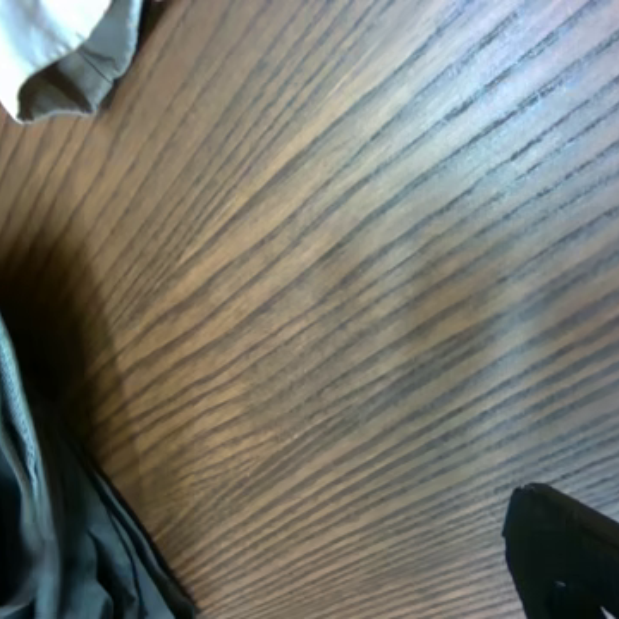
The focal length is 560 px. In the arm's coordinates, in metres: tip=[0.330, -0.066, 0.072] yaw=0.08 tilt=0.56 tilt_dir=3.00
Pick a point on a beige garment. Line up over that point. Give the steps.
Beige garment: pixel (49, 49)
Where the gripper would land: (393, 355)
Offset right in the picture: about -0.098 m
Offset up in the picture: about 0.084 m
Picture right, in the arm's axes = (cos(yaw), sin(yaw)) = (cos(0.08), sin(0.08)) = (0.997, 0.080)
Picture up, in the arm's axes = (-sin(yaw), cos(yaw)) = (-0.080, 0.997)
Move = offset right * picture right + offset up * picture up = -0.098 * (0.997, 0.080) + 0.084 * (-0.080, 0.997) = (-0.104, 0.076) m
Goal = tip + move = (0.330, -0.066) + (-0.104, 0.076) = (0.226, 0.010) m
Distance to move = sqrt((-0.104)^2 + 0.076^2) = 0.129 m
Lined up already (within 0.02 m)? 0.129 >= 0.02, so no
